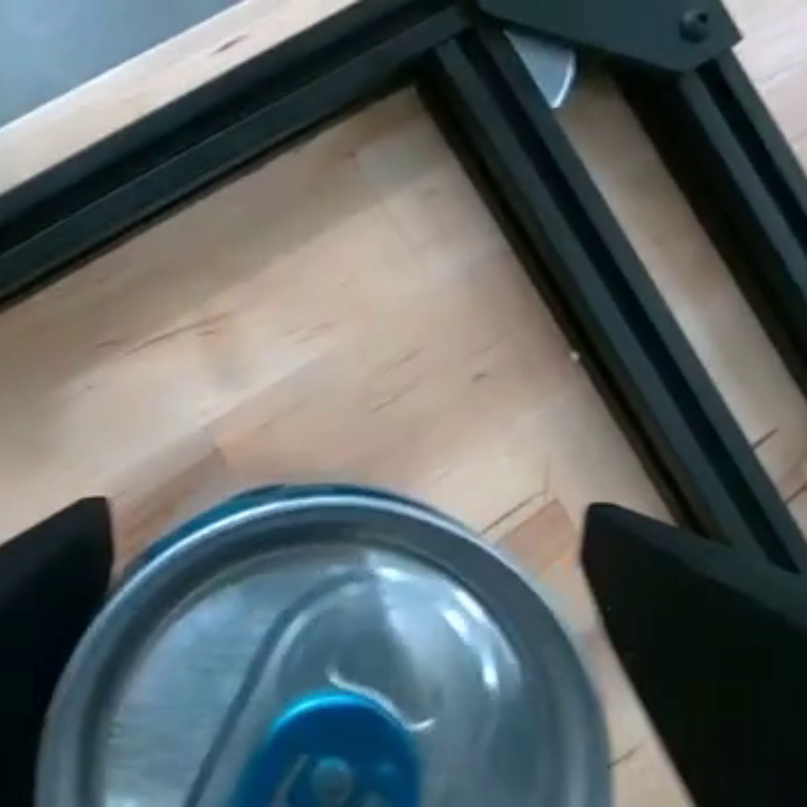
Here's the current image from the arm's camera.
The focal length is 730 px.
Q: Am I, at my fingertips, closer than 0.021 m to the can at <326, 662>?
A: No.
